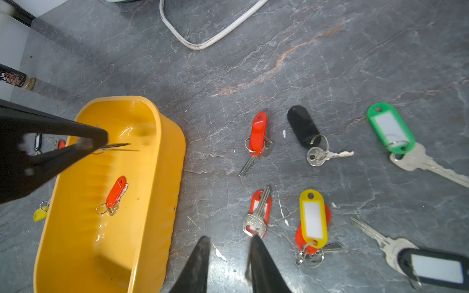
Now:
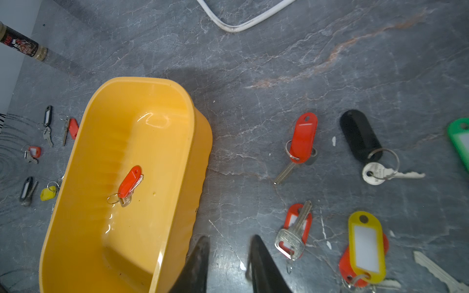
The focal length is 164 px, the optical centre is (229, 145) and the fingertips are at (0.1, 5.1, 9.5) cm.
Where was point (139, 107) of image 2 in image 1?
[120, 123]
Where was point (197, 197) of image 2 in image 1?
[175, 197]
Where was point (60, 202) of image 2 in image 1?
[50, 215]
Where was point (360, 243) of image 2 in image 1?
[308, 216]
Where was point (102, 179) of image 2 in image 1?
[90, 192]
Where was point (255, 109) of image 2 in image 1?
[220, 113]
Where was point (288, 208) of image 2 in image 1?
[252, 195]
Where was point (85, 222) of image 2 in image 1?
[75, 233]
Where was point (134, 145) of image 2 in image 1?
[118, 158]
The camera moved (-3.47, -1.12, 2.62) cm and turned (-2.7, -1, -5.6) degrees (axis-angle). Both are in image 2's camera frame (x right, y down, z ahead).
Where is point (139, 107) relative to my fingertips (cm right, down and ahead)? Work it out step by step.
In image 1: (120, 123)
Lens distortion: small
Without the rotation = (120, 123) rotated by (2.7, 1, 5.6) degrees = (126, 105)
Shift in x = 126 − 139 = -13 px
Pixels from centre = 126 − 229 = -103 px
Depth = (focal length × move right − pixels from centre × move ahead) ÷ shift = (164 × (-3.47) − (-103) × 2.62) ÷ (-13) = (-569.08 − (-269.86)) ÷ (-13) = -299.22 ÷ (-13) = 23.0 cm
Right of the camera ≈ -12.6 cm
Down from the camera ≈ -5.0 cm
Offset = (right, down, depth) − fingertips = (-12.6, -5.0, 23.0) − (0.1, 5.1, 9.5) = (-12.7, -10.1, 13.5) cm
Between the fingers? no
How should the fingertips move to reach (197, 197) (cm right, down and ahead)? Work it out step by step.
In image 1: (175, 197)
Lens distortion: small
Without the rotation = (175, 197) rotated by (2.7, 1, 5.6) degrees = (174, 183)
Shift in x = 174 − 197 = -23 px
Pixels from centre = 174 − 229 = -55 px
Depth = (focal length × move right − pixels from centre × move ahead) ÷ shift = (164 × (-3.47) − (-55) × 2.62) ÷ (-23) = (-569.08 − (-144.1)) ÷ (-23) = -424.98 ÷ (-23) = 18.5 cm
Right of the camera ≈ -3.6 cm
Down from the camera ≈ 5.5 cm
Offset = (right, down, depth) − fingertips = (-3.6, 5.5, 18.5) − (0.1, 5.1, 9.5) = (-3.7, 0.4, 9.0) cm
Between the fingers? no
